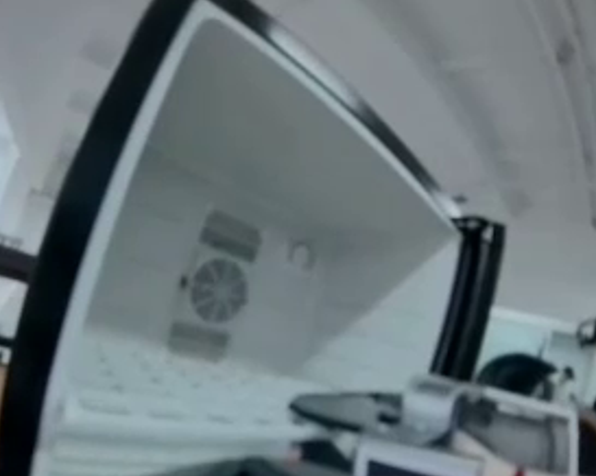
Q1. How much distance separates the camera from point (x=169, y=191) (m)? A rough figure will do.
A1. Around 0.36 meters

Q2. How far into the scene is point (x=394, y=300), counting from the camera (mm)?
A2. Around 417 millimeters

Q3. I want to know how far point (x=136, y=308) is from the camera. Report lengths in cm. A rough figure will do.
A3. Around 33 centimeters

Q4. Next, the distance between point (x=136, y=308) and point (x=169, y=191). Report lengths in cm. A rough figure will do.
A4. Around 14 centimeters

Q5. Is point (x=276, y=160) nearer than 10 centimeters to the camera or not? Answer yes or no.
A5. No

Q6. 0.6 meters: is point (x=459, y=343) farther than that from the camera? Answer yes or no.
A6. No

